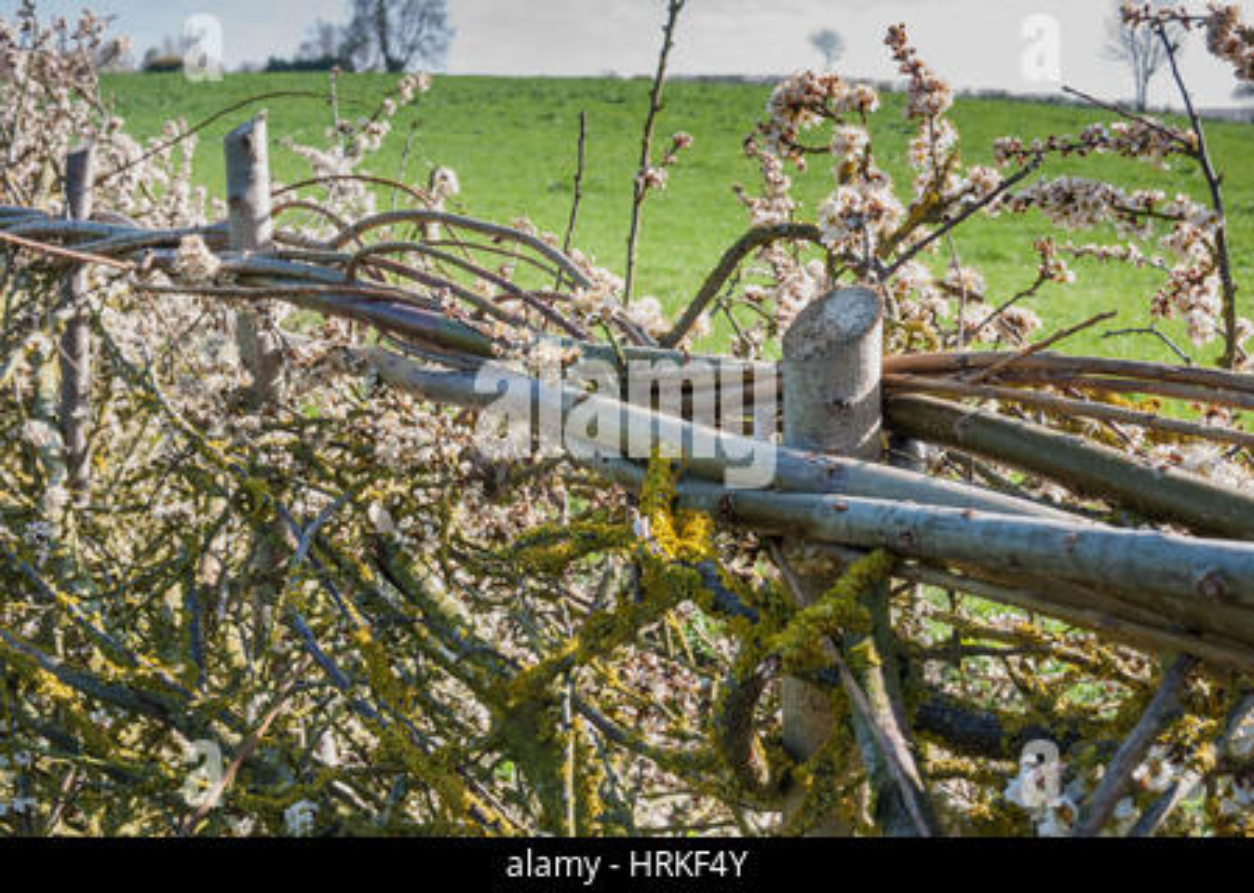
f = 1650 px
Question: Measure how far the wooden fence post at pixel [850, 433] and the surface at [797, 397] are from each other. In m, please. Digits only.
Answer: 0.044

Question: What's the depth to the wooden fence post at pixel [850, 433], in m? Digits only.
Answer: 1.132

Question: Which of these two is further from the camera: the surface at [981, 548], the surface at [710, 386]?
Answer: surface at [710, 386]

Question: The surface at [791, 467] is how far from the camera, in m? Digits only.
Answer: 1.106

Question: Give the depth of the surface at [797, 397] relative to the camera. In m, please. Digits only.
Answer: 1.135

